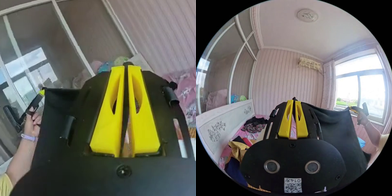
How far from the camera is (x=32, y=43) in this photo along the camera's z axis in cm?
155.0

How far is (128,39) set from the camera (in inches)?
75.13

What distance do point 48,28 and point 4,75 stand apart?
32.61 inches

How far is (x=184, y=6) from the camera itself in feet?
3.382

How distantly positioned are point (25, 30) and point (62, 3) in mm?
689

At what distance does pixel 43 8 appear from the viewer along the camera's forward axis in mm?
1563

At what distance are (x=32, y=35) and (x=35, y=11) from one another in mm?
365

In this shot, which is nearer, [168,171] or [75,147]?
[168,171]

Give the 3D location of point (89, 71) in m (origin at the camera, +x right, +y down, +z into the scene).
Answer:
(-0.120, -0.355, 1.812)

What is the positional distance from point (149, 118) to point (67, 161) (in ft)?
0.152

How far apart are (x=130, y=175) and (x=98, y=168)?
13 mm

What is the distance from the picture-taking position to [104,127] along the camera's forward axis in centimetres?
7.3

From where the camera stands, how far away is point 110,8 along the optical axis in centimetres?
185.3

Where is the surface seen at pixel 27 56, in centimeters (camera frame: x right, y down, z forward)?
(-89.8, -46.4, 153.5)

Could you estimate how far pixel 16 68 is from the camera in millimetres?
1486

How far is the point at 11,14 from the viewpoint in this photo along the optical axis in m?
1.388

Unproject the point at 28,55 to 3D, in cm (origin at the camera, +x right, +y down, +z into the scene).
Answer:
(-89.0, -48.4, 154.1)

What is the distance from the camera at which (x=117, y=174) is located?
51 mm
